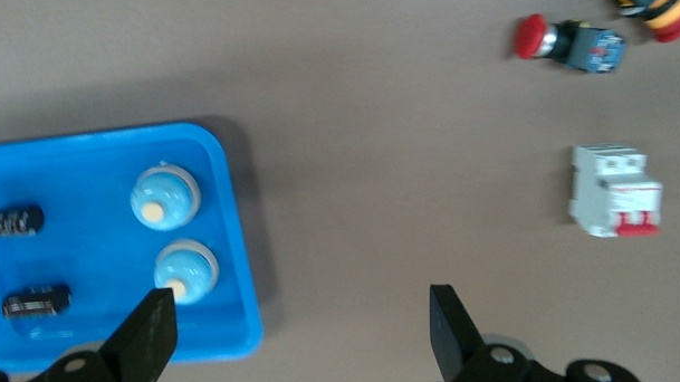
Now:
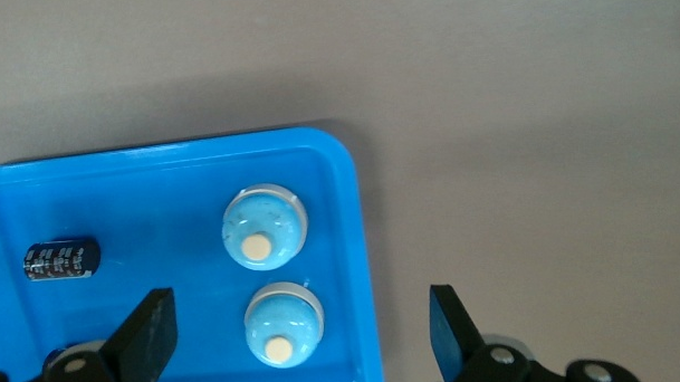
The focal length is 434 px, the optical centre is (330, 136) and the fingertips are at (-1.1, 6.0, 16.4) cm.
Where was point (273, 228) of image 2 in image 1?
[166, 199]
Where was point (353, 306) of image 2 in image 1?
[233, 258]
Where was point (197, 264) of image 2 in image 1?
[116, 225]
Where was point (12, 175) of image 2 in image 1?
out of view
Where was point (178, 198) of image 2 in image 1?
[100, 174]
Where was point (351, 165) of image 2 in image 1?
[222, 154]
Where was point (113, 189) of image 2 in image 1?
[50, 167]
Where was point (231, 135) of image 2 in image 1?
[133, 128]
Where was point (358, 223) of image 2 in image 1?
[231, 197]
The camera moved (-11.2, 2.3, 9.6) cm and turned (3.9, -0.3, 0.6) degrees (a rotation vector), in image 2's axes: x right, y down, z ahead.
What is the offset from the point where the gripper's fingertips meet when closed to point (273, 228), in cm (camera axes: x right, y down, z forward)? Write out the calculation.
Match in image 1: (166, 199)
Lens distortion: small
Without the rotation = (166, 199) rotated by (-3.9, 0.3, -0.6) degrees = (167, 231)
Parallax in x = 167 - 273 = -106 px
Pixels from centre = 167 - 330 = -163 px
Depth = (focal length * move right - pixels from centre * move ahead) / parallax = (434 * (-11.2) - (-163) * 9.6) / (-106) = (-4860.8 - (-1564.8)) / (-106) = -3296 / (-106) = 31.1 cm
Right of the camera = (x - centre x) * depth / focal length = (273 - 330) * 31.1 / 434 = -4.1 cm
Down from the camera = (y - centre y) * depth / focal length = (228 - 136) * 31.1 / 434 = 6.6 cm
Offset = (right, down, depth) - fingertips = (-4.1, 6.6, 31.1) - (-1.1, 6.0, 16.4) = (-3.0, 0.6, 14.7) cm
Would the fingertips close on that exact spot? no
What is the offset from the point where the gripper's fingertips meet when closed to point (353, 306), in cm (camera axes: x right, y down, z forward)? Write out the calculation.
Match in image 1: (233, 258)
Lens distortion: small
Without the rotation = (233, 258) rotated by (-3.9, 0.3, -0.6) degrees = (235, 291)
Parallax in x = 235 - 353 = -118 px
Pixels from centre = 235 - 330 = -95 px
Depth = (focal length * move right - pixels from centre * move ahead) / parallax = (434 * (-11.2) - (-95) * 9.6) / (-118) = (-4860.8 - (-912)) / (-118) = -3948.8 / (-118) = 33.5 cm
Right of the camera = (x - centre x) * depth / focal length = (353 - 330) * 33.5 / 434 = 1.8 cm
Down from the camera = (y - centre y) * depth / focal length = (306 - 136) * 33.5 / 434 = 13.1 cm
Offset = (right, down, depth) - fingertips = (1.8, 13.1, 33.5) - (-1.1, 6.0, 16.4) = (2.9, 7.1, 17.1) cm
Would the fingertips close on that exact spot? no
